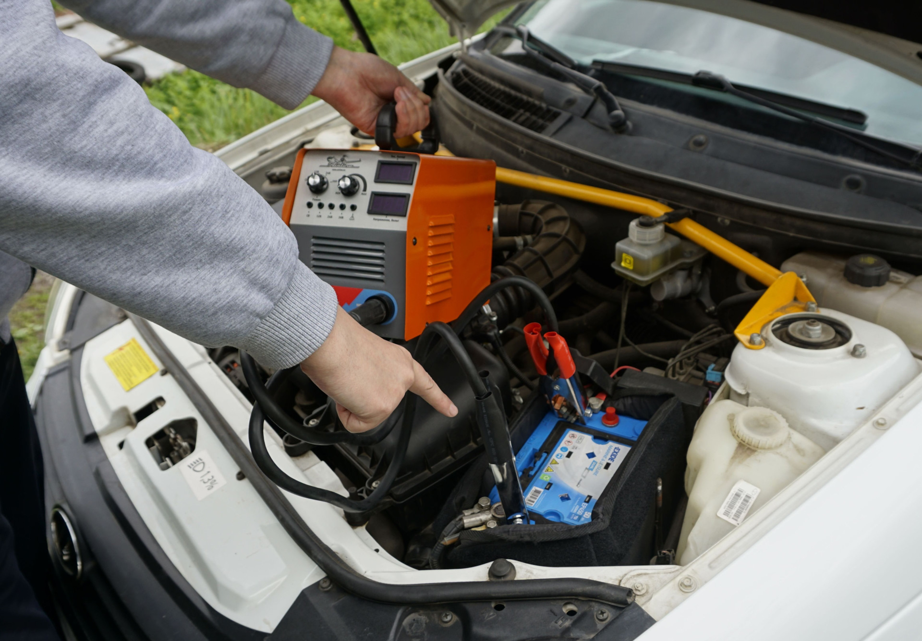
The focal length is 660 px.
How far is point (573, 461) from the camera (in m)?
1.209
